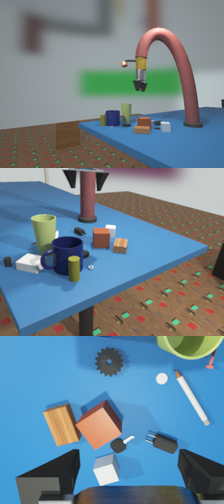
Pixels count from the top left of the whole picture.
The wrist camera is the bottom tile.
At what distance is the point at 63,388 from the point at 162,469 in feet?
0.820

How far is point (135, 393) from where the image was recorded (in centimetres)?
33.3

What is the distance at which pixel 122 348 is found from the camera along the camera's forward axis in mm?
309

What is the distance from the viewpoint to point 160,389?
328 millimetres

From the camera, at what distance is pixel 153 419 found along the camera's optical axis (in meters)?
0.348

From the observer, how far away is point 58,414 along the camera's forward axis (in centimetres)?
33.0

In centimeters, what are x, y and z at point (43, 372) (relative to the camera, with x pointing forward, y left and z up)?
(33.2, 11.9, 8.3)

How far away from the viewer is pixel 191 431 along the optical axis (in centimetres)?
35.1

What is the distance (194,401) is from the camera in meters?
0.321

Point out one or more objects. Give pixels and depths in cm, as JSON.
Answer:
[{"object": "charger", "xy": [163, 443], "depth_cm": 33.9}, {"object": "coin", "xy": [161, 378], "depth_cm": 31.9}, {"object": "key", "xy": [119, 444], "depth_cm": 36.5}, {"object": "cube", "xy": [107, 469], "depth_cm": 34.8}, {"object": "gear", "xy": [104, 359], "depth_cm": 30.9}, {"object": "block", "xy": [100, 424], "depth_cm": 30.1}]

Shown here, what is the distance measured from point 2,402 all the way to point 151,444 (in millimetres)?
289

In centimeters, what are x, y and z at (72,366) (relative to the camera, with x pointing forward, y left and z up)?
(32.5, 6.8, 9.2)

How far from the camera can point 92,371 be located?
12.82 inches
